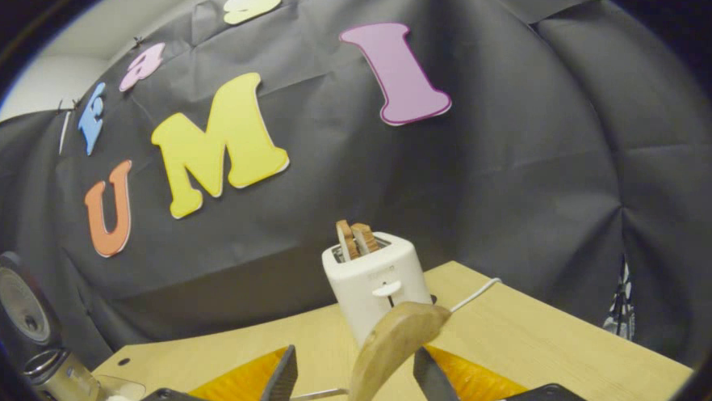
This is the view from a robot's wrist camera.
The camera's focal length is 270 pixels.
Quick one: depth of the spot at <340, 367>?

It's about 0.313 metres away.

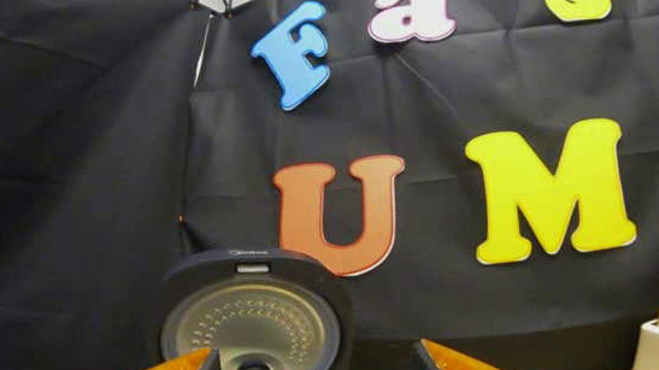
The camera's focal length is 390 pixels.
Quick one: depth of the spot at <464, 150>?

It's about 0.782 metres away.

